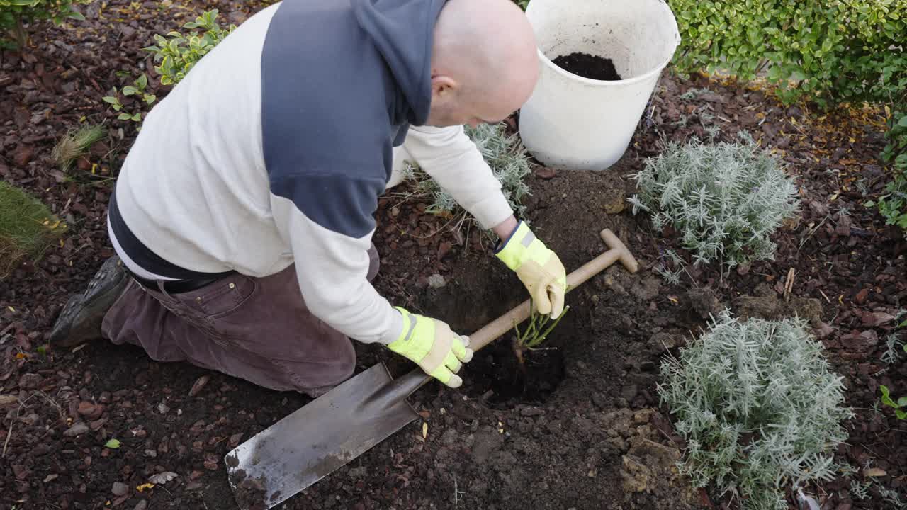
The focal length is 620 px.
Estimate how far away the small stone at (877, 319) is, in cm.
242.4
